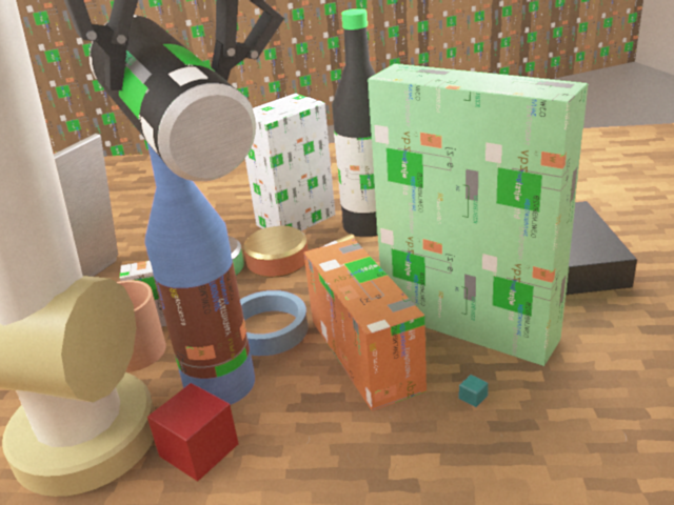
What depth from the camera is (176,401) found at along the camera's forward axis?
637mm

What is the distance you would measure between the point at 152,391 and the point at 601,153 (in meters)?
0.821

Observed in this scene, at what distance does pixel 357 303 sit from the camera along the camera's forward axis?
671 millimetres

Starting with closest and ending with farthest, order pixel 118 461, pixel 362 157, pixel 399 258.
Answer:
pixel 118 461 → pixel 399 258 → pixel 362 157

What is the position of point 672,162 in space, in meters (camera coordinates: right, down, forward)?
(0.529, -0.142, 1.093)

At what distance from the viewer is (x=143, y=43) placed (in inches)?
14.96

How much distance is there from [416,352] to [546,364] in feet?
0.495

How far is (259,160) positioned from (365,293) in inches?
13.30

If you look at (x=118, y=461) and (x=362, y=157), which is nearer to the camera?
(x=118, y=461)

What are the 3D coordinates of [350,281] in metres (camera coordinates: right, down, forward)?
(0.014, 0.030, 0.706)

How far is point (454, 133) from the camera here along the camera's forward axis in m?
0.643

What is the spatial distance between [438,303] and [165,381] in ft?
1.018

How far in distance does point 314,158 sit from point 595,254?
0.395 metres

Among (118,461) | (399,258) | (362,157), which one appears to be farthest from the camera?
(362,157)

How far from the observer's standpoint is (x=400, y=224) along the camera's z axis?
2.409 feet

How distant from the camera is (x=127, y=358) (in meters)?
0.633

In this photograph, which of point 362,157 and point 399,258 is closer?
point 399,258

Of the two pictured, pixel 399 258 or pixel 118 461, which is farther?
pixel 399 258

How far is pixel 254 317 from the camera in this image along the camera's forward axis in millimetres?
832

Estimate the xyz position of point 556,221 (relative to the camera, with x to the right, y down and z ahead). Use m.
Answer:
(0.199, -0.028, 0.627)

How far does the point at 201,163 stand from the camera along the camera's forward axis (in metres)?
0.349

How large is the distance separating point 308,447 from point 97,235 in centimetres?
45.3

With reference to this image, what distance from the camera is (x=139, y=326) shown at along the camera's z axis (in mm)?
742
